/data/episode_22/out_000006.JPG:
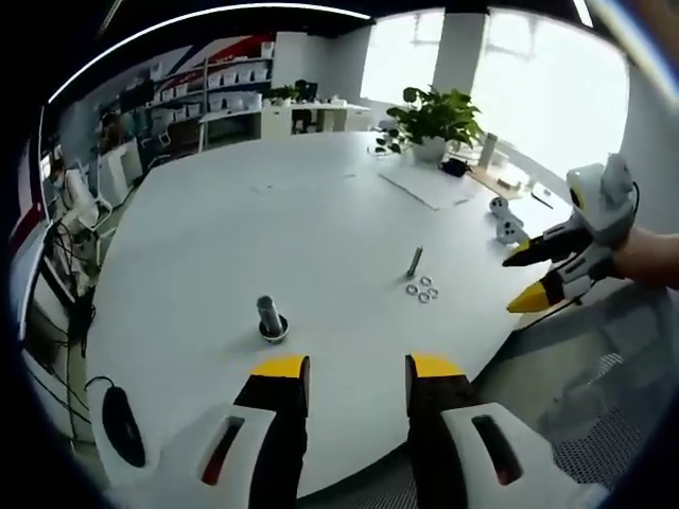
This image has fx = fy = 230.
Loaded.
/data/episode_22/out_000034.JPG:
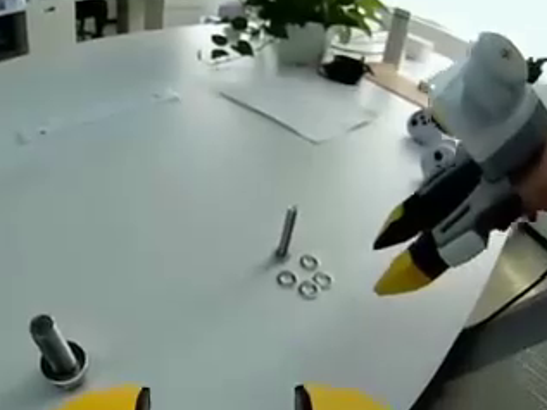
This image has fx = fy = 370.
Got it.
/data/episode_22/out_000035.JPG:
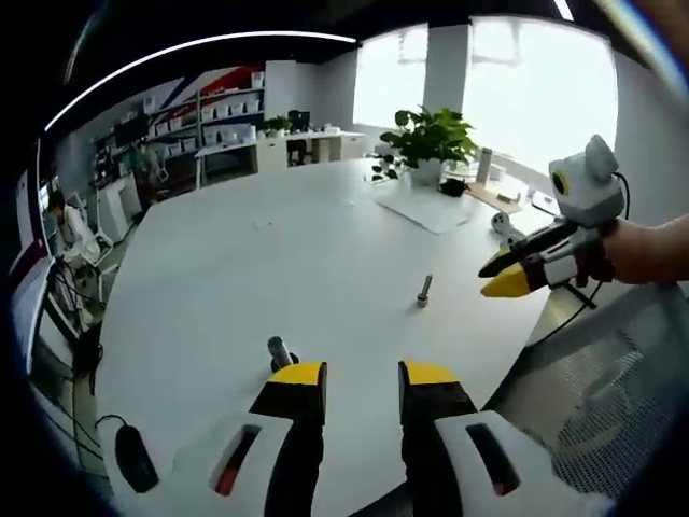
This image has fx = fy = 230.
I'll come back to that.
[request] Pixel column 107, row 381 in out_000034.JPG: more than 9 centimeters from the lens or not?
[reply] Yes.
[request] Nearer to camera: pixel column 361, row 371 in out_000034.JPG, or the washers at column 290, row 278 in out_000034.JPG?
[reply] Should be pixel column 361, row 371 in out_000034.JPG.
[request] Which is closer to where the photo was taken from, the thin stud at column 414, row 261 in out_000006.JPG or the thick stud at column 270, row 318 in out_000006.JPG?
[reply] The thick stud is nearer.
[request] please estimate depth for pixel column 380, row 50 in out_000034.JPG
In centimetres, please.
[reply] 126.8 centimeters.
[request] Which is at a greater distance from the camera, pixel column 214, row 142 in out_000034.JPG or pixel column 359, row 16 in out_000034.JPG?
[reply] Farther: pixel column 359, row 16 in out_000034.JPG
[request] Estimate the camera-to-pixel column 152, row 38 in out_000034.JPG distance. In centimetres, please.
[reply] 101.9 centimeters or so.
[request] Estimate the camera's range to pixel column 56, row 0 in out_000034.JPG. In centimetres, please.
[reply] 216.8 centimeters or so.
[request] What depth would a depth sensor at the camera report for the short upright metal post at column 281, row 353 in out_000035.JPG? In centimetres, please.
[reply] About 21.4 centimeters from the camera.
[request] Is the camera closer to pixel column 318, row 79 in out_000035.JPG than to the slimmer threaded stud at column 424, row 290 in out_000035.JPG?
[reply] No.
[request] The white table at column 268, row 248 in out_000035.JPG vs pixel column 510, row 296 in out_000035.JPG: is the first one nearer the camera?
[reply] No.
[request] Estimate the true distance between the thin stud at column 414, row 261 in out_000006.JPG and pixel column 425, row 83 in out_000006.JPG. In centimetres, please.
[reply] Roughly 350.5 centimeters in a straight line.
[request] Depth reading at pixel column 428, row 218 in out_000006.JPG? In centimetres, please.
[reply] Approximately 50.3 centimeters.
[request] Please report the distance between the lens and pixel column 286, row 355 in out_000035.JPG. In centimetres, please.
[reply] Roughly 22.4 centimeters.
